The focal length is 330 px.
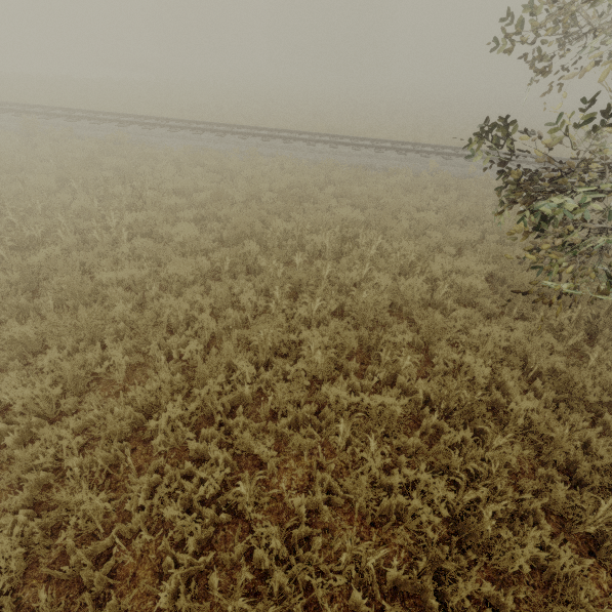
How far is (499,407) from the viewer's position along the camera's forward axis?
5.20m

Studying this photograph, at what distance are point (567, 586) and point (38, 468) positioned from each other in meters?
6.08

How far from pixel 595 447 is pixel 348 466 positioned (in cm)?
348

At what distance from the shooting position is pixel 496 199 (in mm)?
12684

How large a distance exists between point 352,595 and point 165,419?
269cm

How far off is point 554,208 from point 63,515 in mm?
7762

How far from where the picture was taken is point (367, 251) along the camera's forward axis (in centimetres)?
792

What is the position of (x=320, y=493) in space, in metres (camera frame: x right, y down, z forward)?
(0.16, 2.11, 3.67)

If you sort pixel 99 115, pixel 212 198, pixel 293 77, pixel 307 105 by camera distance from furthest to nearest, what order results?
pixel 293 77, pixel 307 105, pixel 99 115, pixel 212 198

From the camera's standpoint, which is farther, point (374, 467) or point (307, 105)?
point (307, 105)

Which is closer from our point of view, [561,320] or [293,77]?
[561,320]

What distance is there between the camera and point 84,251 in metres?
7.53

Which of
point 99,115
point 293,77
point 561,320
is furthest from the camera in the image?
point 293,77

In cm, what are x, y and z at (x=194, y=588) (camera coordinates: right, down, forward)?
(-111, 281, 323)

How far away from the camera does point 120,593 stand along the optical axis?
3.16 m

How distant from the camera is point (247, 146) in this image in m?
15.1

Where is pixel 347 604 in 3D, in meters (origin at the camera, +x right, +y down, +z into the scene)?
(0.41, 2.96, 3.24)

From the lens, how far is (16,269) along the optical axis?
6252 mm

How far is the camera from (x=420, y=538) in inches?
147

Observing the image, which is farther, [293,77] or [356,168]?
[293,77]

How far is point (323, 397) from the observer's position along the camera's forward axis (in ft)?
16.3
